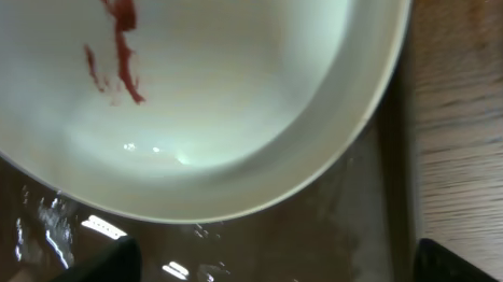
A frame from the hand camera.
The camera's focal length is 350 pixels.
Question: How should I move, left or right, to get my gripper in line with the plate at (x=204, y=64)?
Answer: left

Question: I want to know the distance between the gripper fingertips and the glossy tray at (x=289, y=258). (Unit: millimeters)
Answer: 84

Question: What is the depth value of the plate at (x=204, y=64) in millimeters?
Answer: 139

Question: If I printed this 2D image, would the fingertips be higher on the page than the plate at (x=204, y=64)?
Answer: no

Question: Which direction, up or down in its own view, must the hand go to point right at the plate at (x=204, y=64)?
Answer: up

